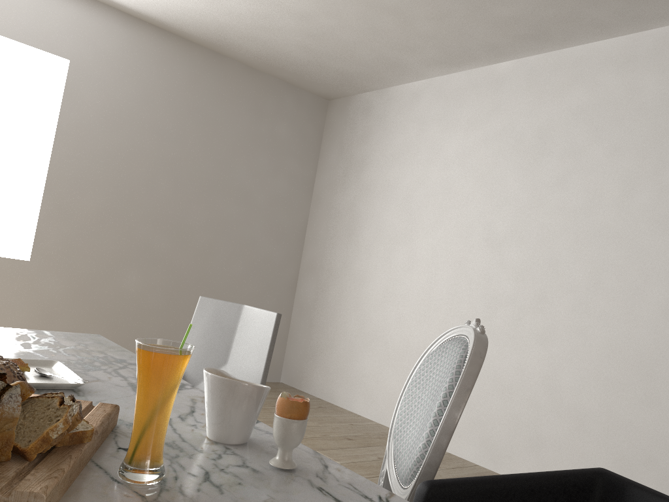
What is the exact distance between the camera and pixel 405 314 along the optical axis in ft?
12.6

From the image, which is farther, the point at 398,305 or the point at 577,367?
the point at 398,305

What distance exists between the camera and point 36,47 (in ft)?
11.4

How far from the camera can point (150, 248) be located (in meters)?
3.98

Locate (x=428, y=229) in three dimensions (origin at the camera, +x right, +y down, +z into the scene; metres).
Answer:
(0.62, -0.14, 3.80)

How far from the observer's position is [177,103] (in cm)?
404

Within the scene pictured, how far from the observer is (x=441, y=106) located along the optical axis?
3892mm

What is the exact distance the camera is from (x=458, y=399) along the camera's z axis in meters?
1.07

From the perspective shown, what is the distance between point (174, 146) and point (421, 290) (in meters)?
1.97

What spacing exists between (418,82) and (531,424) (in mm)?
2394

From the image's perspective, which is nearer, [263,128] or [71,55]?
[71,55]

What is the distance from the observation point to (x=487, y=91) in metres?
3.61

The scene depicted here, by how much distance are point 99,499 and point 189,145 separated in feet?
12.2

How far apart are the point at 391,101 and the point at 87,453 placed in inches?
153

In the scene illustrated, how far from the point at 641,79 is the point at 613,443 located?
178cm

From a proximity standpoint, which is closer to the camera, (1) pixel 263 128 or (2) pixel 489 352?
(2) pixel 489 352

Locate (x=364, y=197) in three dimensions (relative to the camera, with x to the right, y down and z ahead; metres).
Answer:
(0.22, -0.40, 4.33)

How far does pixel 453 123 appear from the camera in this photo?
379 centimetres

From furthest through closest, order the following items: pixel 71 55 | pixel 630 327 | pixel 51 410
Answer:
1. pixel 71 55
2. pixel 630 327
3. pixel 51 410

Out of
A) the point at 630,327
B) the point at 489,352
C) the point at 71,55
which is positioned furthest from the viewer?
the point at 71,55

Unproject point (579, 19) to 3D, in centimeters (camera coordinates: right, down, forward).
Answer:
(123, -116, 291)

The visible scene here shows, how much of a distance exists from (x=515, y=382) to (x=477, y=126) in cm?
157

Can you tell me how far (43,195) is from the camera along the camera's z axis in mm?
3536
